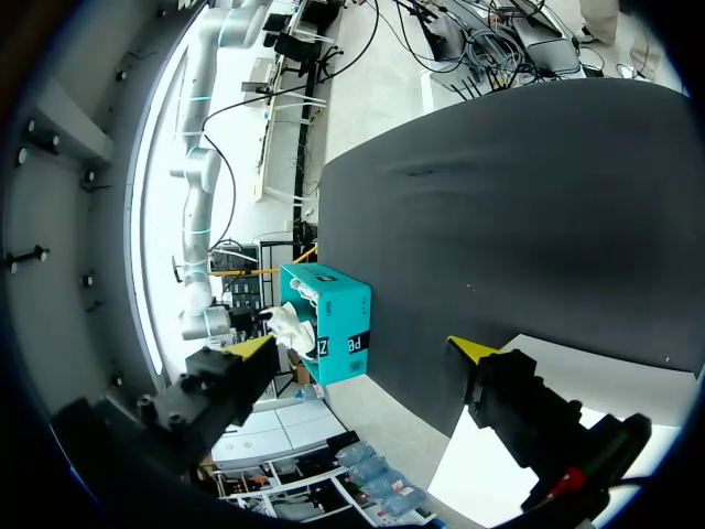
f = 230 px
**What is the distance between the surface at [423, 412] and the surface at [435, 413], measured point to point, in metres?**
0.042 metres

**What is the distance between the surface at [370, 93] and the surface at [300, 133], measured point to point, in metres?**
1.828 metres

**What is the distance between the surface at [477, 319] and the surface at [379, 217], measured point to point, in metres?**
0.345 metres

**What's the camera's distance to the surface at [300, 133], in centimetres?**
325.6 centimetres

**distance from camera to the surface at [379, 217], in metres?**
0.584 metres

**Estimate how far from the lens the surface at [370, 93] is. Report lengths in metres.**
1.816 metres

